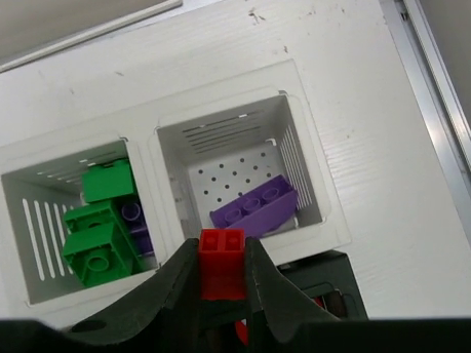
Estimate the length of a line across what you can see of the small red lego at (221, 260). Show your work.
Actual size ~ 2.5 cm
Edges: (221, 229), (221, 299)
Size in pixels = 299 - 229 = 70 px
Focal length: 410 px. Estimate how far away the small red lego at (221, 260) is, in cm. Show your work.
Distance from the camera = focal length * actual size / size in pixels = 410 * 2.5 / 70 = 14.6 cm
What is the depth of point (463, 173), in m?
0.367
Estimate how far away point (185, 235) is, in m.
0.221
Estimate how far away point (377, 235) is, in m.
0.341
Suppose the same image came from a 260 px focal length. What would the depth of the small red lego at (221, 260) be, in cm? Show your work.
Distance from the camera = focal length * actual size / size in pixels = 260 * 2.5 / 70 = 9.3 cm
